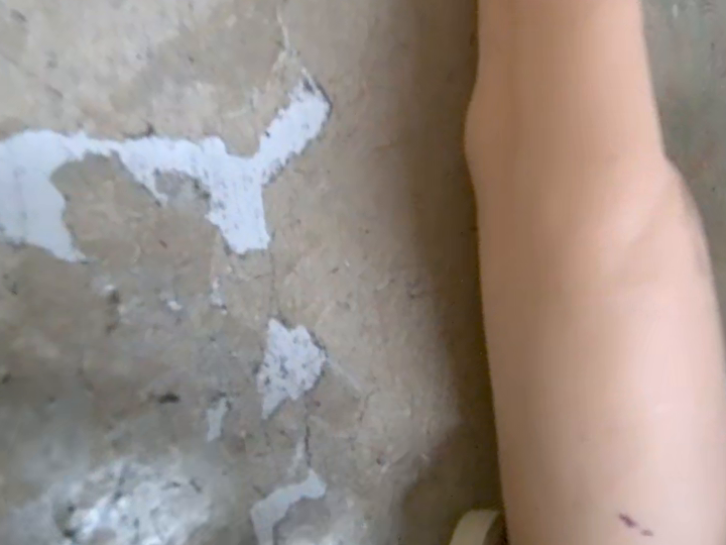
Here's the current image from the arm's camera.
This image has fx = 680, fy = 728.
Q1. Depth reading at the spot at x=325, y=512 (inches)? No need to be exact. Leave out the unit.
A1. 5

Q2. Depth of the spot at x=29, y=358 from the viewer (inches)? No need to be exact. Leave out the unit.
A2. 4

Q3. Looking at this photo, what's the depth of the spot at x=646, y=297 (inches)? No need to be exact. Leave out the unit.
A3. 4

